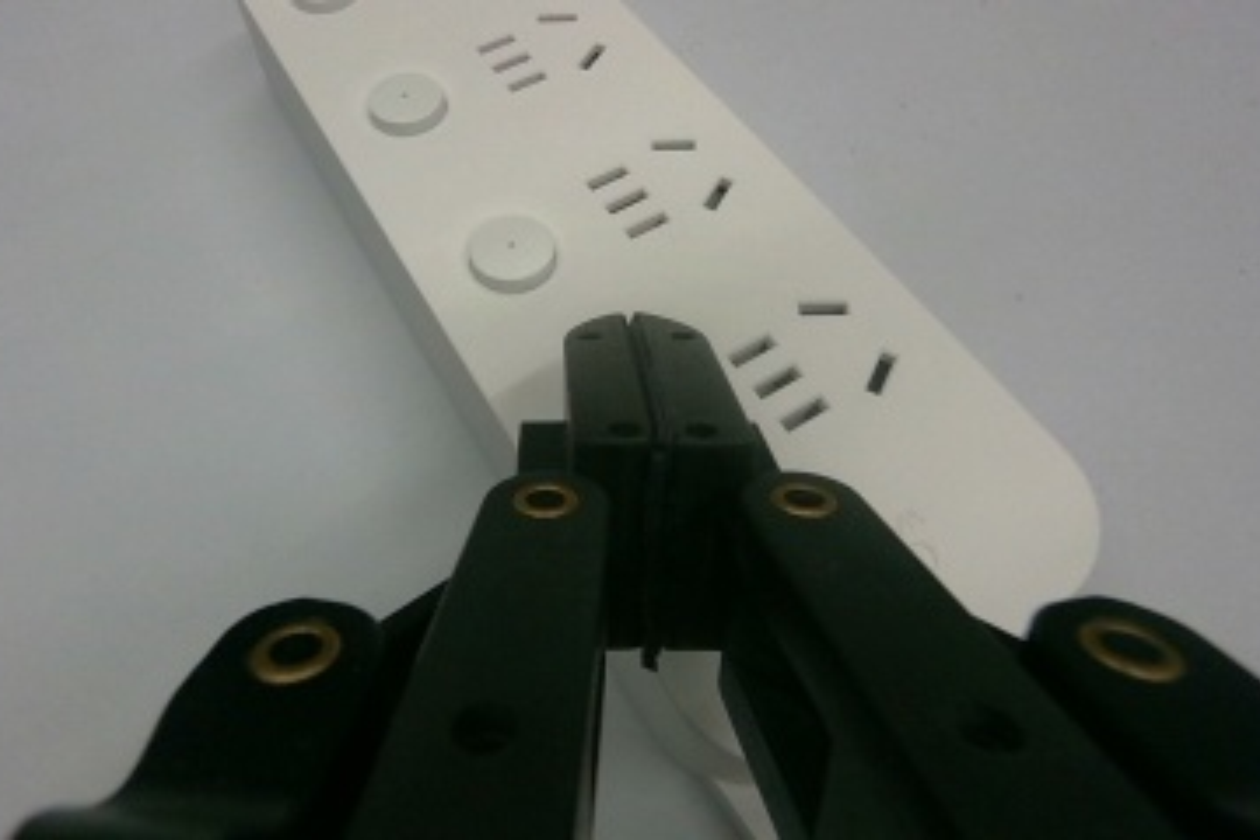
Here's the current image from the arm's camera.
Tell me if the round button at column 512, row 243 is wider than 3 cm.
nope
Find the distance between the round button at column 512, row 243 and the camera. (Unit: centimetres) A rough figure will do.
13 cm
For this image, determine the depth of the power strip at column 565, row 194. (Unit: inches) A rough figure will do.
5 in
